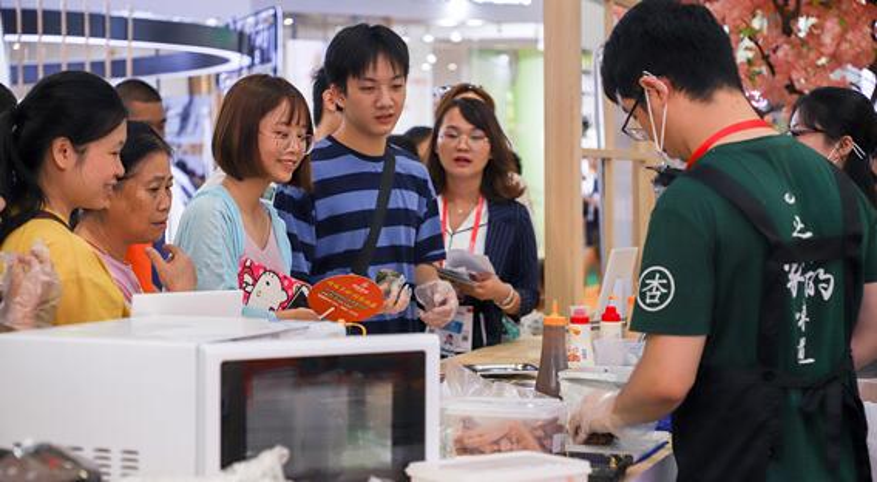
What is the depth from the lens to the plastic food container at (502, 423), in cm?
219.9
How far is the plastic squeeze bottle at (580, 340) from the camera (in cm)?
299.0
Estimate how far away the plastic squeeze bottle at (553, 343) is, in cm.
281.4
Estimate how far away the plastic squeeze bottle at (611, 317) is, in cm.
304.5
